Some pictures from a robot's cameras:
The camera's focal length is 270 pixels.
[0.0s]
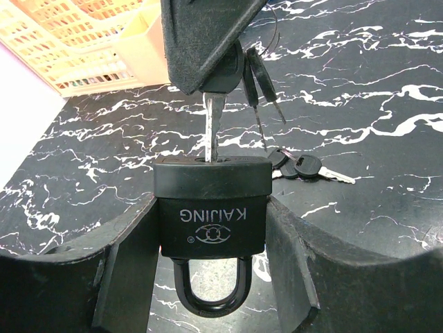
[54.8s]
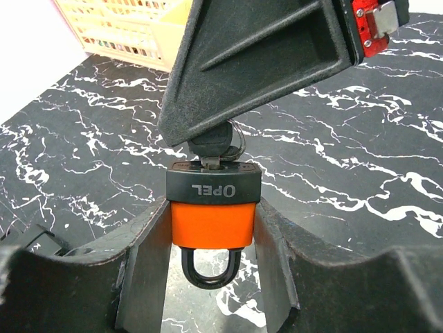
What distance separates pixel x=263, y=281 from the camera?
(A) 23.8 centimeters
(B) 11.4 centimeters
(B) 11.4 centimeters
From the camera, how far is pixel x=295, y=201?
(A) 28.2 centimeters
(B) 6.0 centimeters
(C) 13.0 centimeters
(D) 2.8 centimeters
(A) 28.2 centimeters
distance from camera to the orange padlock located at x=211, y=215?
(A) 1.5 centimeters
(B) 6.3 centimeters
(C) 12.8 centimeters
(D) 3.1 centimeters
(C) 12.8 centimeters
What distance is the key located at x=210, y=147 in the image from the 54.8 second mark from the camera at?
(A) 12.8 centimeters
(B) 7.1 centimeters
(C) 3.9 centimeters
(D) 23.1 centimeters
(A) 12.8 centimeters
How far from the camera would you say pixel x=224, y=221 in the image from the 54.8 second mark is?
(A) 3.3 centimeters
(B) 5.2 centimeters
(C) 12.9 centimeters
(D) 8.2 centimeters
(C) 12.9 centimeters
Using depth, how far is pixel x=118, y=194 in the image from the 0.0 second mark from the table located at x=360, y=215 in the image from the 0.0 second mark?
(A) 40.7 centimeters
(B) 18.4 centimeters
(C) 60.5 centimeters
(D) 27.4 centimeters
(D) 27.4 centimeters
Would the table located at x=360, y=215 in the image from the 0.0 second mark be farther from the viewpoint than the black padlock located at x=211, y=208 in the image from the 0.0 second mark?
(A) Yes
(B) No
(A) Yes
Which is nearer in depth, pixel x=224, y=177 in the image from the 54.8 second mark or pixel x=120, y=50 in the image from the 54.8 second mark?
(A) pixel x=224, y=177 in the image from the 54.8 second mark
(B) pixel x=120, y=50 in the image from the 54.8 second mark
(A) pixel x=224, y=177 in the image from the 54.8 second mark
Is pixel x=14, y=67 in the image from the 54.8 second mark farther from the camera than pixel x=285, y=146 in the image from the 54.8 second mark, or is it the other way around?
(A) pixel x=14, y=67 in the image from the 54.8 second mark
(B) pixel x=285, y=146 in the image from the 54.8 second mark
(A) pixel x=14, y=67 in the image from the 54.8 second mark
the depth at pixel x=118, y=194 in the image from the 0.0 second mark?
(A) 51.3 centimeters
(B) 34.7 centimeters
(B) 34.7 centimeters
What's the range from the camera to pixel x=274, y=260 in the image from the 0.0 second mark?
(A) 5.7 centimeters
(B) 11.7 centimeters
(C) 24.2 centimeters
(B) 11.7 centimeters
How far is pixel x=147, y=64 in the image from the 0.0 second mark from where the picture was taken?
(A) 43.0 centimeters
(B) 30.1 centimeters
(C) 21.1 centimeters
(A) 43.0 centimeters
